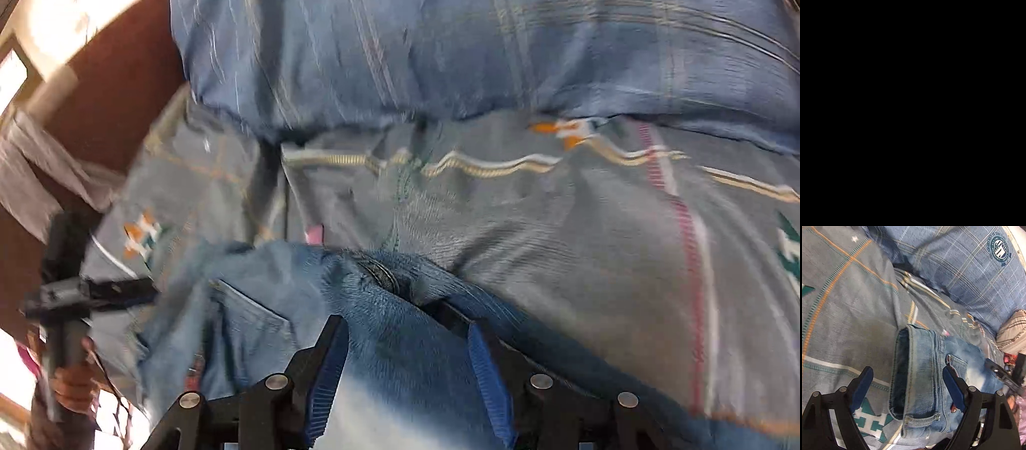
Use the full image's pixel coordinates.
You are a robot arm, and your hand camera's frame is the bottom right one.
Prompt: Could you estimate how far the surface at x=838, y=324 is from the camera?
1. 450 millimeters 2. 142 millimeters 3. 253 millimeters 4. 802 millimeters
Response: 2.

Prompt: Could you estimate how far the surface at x=910, y=266 is from the camera?
1. 443 millimeters 2. 241 millimeters
Response: 2.

Prompt: Could you estimate how far the surface at x=884, y=419 is from the camera?
1. 143 millimeters 2. 219 millimeters
Response: 1.

Prompt: Could you estimate how far the surface at x=832, y=292 is from the camera?
1. 85 millimeters 2. 125 millimeters
Response: 2.

Prompt: Could you estimate how far the surface at x=850, y=397 is from the camera?
1. 15 millimeters 2. 7 millimeters 3. 59 millimeters 4. 30 millimeters
Response: 3.

Prompt: Could you estimate how far the surface at x=960, y=278 is from the camera?
1. 151 millimeters 2. 79 millimeters 3. 42 millimeters 4. 289 millimeters
Response: 4.

Prompt: Find the distance between the surface at x=982, y=292 and the camera.
1. 330 millimeters 2. 707 millimeters
Response: 1.

